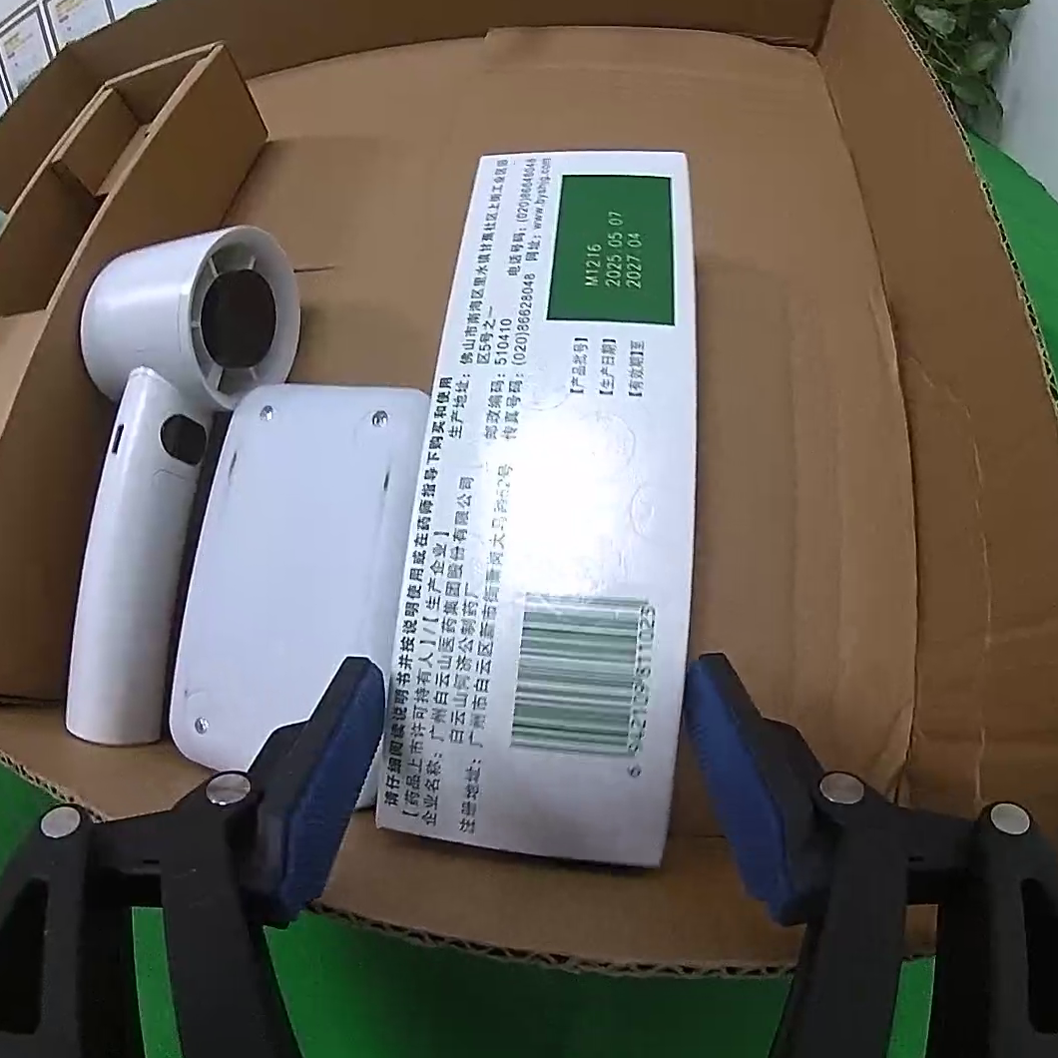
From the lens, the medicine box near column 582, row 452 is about 5.9 inches away.
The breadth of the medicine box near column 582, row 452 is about 2.7 inches.
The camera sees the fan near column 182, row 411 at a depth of 6.7 inches.
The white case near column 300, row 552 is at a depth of 6.2 inches.
